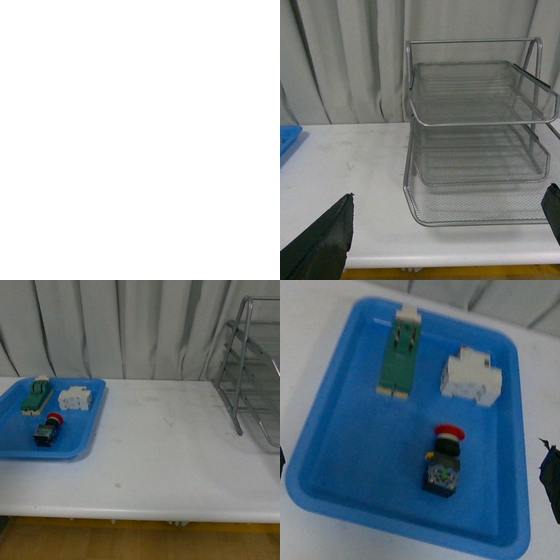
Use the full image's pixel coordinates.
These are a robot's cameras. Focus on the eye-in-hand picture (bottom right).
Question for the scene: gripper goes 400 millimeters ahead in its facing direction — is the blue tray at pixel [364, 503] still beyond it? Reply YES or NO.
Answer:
NO
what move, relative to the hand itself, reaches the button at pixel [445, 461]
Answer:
right: 64 millimeters, down: 188 millimeters, forward: 184 millimeters
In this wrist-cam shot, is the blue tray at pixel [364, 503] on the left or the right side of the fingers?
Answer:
left
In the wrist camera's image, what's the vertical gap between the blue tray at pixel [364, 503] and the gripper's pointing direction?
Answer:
down: 221 millimeters
